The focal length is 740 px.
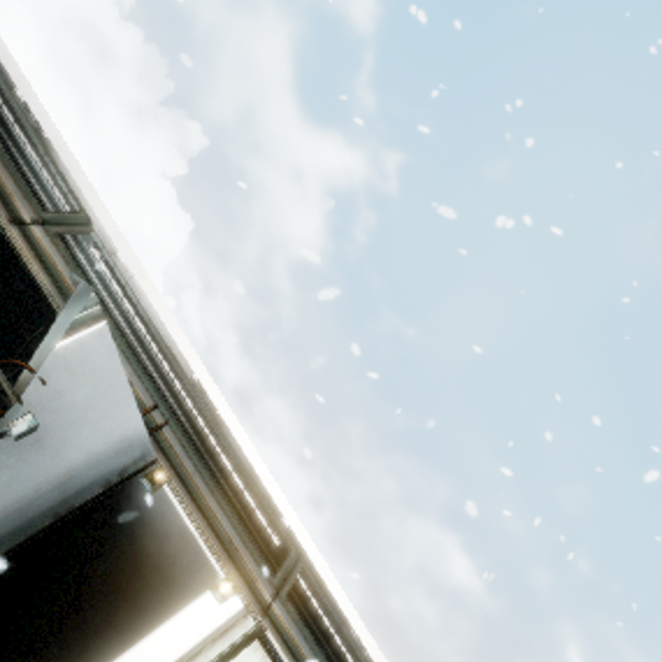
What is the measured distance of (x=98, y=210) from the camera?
9.08m

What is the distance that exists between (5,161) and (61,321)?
2.19 meters

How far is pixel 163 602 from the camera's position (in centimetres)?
542

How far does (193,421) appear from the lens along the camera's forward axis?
7.45 metres

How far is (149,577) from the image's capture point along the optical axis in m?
5.43

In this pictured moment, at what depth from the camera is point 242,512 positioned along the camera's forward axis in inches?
301

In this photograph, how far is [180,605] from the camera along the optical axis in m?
5.46

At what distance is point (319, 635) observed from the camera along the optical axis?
303 inches

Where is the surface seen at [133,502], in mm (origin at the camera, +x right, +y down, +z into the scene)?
(-1435, 1292, 5515)

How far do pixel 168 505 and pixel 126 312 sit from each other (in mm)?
2440

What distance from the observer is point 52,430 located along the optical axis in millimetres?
4901

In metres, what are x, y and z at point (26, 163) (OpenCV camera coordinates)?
(-2.87, -1.55, 7.56)

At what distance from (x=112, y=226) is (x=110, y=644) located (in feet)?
17.3

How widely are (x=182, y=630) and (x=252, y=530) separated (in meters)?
2.31

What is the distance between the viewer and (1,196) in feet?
19.6

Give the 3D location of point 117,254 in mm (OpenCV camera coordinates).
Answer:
(-2455, -839, 9040)

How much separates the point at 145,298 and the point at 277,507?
2876 mm
